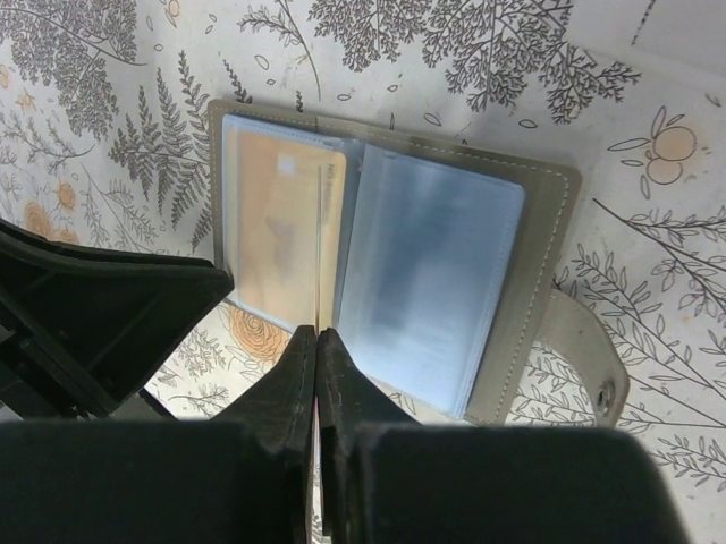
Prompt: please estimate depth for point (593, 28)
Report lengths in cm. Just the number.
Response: 14.5

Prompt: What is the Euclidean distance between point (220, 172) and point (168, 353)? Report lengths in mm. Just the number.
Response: 91

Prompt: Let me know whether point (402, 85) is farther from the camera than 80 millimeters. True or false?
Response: True.

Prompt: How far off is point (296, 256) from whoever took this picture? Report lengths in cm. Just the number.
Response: 21.6

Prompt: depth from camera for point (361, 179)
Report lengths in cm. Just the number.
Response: 19.5

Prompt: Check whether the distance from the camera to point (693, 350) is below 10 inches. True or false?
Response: True.

